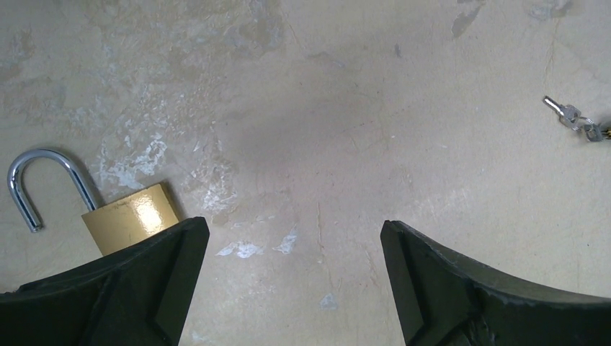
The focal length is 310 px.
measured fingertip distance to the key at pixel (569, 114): 307 mm.
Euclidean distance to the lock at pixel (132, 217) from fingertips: 163 mm.
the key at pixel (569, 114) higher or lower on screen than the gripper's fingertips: Higher.
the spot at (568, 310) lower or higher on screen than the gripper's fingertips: Lower.
